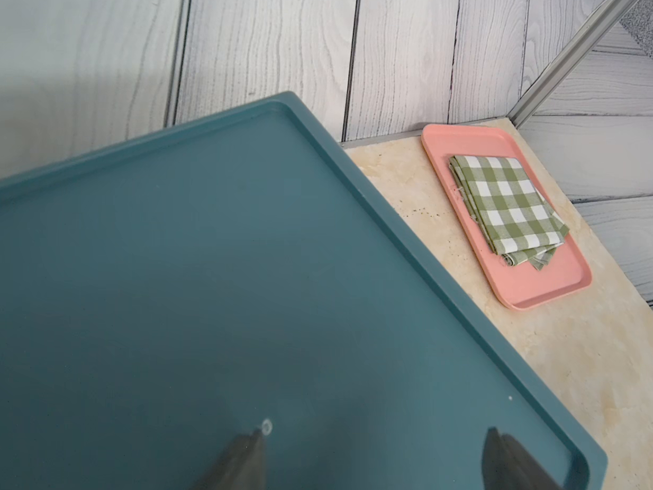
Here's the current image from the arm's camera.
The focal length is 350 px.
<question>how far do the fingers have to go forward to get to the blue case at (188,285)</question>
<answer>Around 1.3in to go.</answer>
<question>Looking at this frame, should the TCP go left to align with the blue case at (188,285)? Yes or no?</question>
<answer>Yes</answer>
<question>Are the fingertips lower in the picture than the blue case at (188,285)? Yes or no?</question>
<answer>Yes.</answer>
